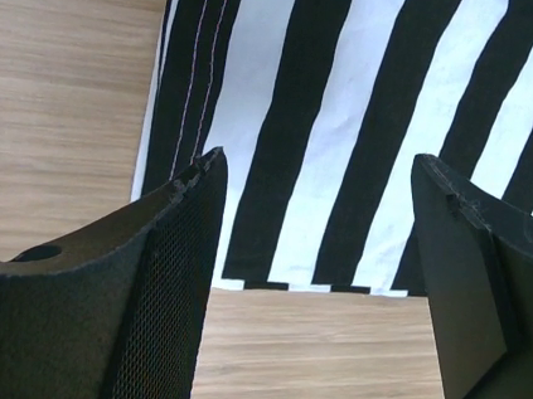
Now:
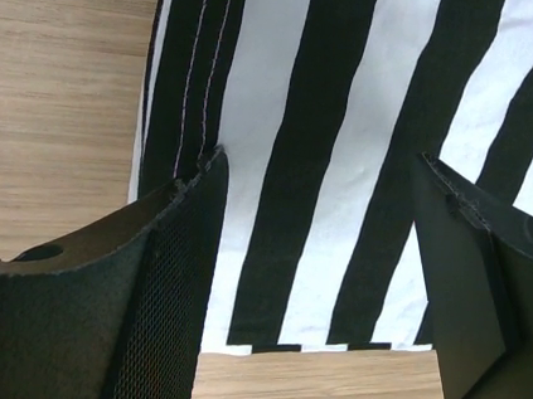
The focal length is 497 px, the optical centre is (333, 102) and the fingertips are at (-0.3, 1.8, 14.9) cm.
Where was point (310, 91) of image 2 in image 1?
[303, 42]
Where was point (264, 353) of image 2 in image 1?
[255, 290]
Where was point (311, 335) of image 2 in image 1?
[298, 274]
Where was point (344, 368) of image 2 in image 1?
[341, 315]
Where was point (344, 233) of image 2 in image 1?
[330, 177]
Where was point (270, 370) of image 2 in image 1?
[272, 313]
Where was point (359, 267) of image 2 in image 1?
[343, 211]
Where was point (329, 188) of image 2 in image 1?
[318, 133]
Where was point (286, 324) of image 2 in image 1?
[276, 261]
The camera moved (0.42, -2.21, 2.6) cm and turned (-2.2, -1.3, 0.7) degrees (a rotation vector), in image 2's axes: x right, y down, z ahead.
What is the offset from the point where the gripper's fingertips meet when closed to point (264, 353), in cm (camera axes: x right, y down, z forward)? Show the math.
In image 1: (255, 290)
Lens distortion: small
Without the rotation = (255, 290) rotated by (2.2, 1.3, -0.7) degrees = (270, 269)
Shift in y = 269 − 353 = -84 px
Pixels from centre = 269 − 102 = 167 px
Depth = (focal length × move down − pixels from centre × move ahead) ÷ shift = (497 × (-2.21) − 167 × 2.6) ÷ (-84) = (-1098.37 − 434.2) ÷ (-84) = -1532.57 ÷ (-84) = 18.2 cm
Right of the camera = (x − centre x) × depth ÷ focal length = (264 − 333) × 18.2 ÷ 497 = -2.5 cm
Down from the camera = (y − centre y) × depth ÷ focal length = (353 − 102) × 18.2 ÷ 497 = 9.2 cm
Offset = (right, down, depth) − fingertips = (-2.5, 9.2, 18.2) − (-0.3, 1.8, 14.9) = (-2.2, 7.4, 3.3) cm
Is that point where the fingertips would close? no
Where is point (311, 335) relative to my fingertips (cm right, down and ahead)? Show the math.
In image 1: (298, 274)
Lens distortion: small
Without the rotation = (298, 274) rotated by (2.2, 1.3, -0.7) degrees = (312, 253)
Shift in y = 253 − 335 = -82 px
Pixels from centre = 253 − 102 = 151 px
Depth = (focal length × move down − pixels from centre × move ahead) ÷ shift = (497 × (-2.21) − 151 × 2.6) ÷ (-82) = (-1098.37 − 392.6) ÷ (-82) = -1490.97 ÷ (-82) = 18.2 cm
Right of the camera = (x − centre x) × depth ÷ focal length = (311 − 333) × 18.2 ÷ 497 = -0.8 cm
Down from the camera = (y − centre y) × depth ÷ focal length = (335 − 102) × 18.2 ÷ 497 = 8.5 cm
Offset = (right, down, depth) − fingertips = (-0.8, 8.5, 18.2) − (-0.3, 1.8, 14.9) = (-0.5, 6.7, 3.3) cm
Is that point where the fingertips would close? no
